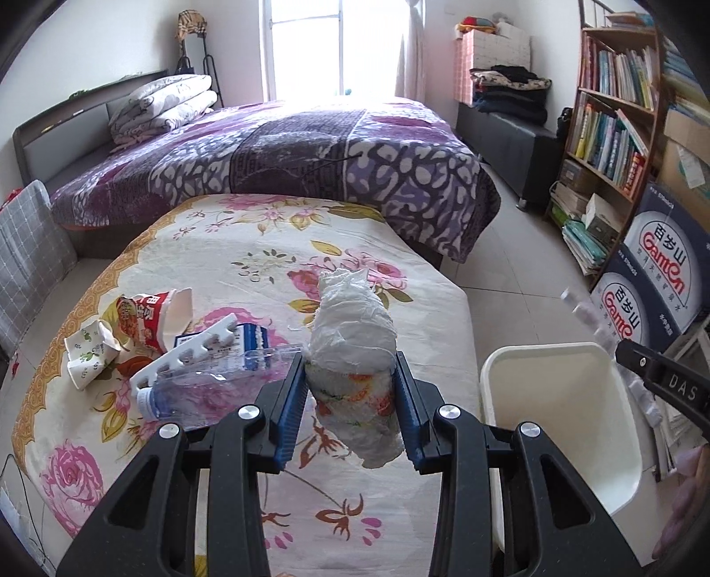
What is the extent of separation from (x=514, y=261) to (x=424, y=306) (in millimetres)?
689

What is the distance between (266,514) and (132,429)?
16.5cm

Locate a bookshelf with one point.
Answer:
[617, 119]

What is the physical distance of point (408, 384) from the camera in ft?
0.307

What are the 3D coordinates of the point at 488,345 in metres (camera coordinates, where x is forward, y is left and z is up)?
(0.570, -0.322, -0.120)

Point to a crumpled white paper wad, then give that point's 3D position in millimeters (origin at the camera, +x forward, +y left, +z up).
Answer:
[355,337], at (103, -2, -16)

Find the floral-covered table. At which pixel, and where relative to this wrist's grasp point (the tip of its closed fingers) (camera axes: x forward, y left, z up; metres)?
(249, 248), offset (0.244, 0.145, 0.101)

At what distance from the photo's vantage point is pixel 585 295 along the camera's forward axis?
2.222 ft

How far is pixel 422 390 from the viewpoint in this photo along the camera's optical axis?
0.091 meters

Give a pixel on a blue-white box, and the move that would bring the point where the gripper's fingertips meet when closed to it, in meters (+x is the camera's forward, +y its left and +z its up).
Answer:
[252,337], offset (0.128, 0.096, -0.008)

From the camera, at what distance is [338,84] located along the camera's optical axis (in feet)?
6.516

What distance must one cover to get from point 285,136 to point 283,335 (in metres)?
0.491

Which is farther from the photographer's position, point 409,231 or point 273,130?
point 273,130

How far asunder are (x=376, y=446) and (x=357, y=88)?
2727 millimetres

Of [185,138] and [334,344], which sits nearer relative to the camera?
[334,344]

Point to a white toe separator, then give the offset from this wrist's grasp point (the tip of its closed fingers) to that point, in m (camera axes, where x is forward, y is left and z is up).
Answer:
[186,360], offset (0.089, 0.153, -0.028)

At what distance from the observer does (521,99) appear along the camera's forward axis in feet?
3.681

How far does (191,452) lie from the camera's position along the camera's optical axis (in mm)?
60

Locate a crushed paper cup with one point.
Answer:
(89,355)

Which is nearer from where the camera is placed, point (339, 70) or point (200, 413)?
point (200, 413)

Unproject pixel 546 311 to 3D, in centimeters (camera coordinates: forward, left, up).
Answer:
(63.4, -56.5, -5.1)

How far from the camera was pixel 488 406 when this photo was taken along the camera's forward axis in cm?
21.1

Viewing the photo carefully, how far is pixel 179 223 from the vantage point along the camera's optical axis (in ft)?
1.472
